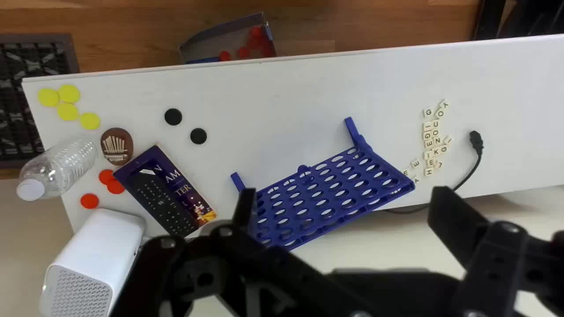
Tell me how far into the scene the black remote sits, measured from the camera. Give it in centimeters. Its depth is about 60.0 cm.
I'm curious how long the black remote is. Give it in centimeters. Around 15.9 cm, longest side.
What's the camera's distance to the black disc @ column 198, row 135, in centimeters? The black disc @ column 198, row 135 sits about 63.6 cm away.
